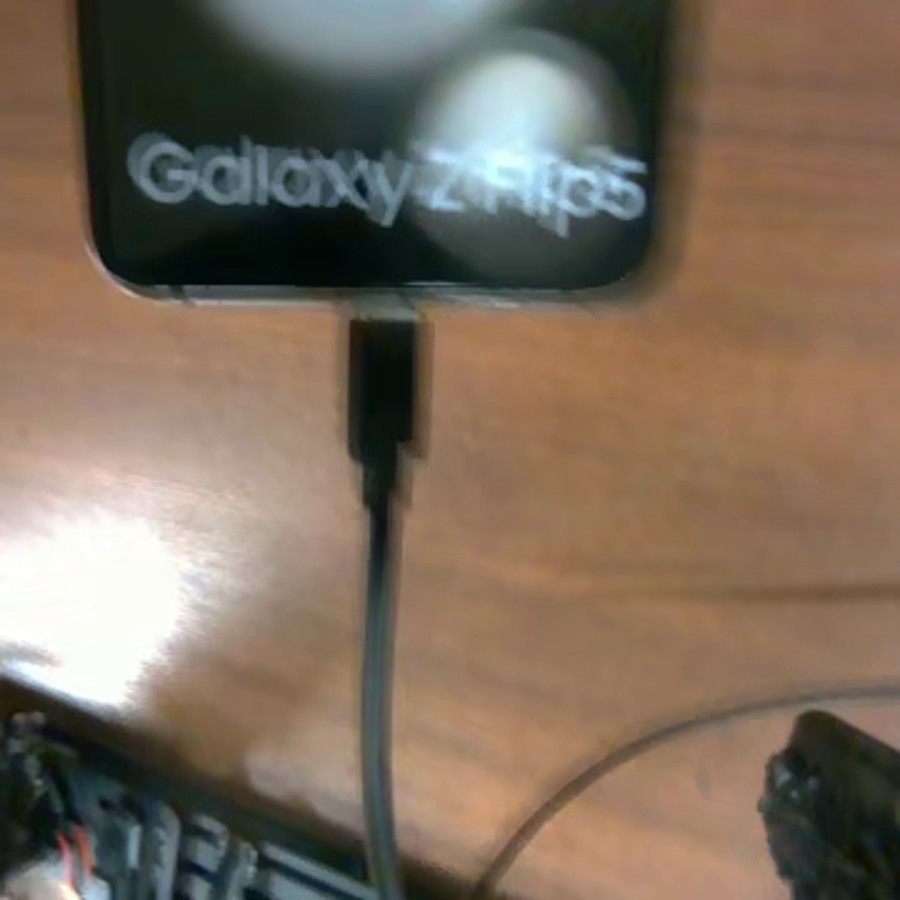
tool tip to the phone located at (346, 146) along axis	1.1in
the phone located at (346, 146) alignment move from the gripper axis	0.3in left and 2.5in up
